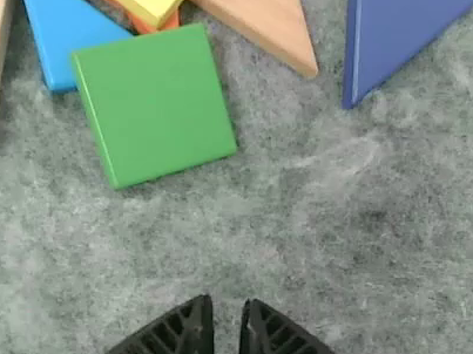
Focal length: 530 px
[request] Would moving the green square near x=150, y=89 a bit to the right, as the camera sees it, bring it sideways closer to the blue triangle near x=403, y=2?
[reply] yes
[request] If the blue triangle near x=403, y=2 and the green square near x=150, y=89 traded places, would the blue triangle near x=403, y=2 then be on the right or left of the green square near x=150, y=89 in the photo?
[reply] left
